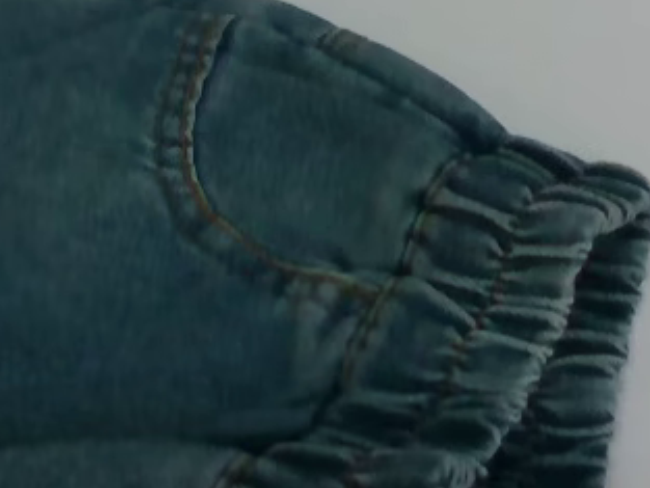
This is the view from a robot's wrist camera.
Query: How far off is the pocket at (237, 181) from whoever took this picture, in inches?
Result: Its depth is about 12.8 in.
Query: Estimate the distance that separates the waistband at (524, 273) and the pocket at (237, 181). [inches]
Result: I'd say 3.2 in.
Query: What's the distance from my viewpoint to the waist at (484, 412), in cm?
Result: I'd estimate 27.3 cm.
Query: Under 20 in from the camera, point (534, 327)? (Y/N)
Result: Y
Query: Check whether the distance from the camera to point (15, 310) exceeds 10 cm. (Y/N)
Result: Y
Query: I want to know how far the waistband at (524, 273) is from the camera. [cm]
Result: I'd say 28.6 cm.
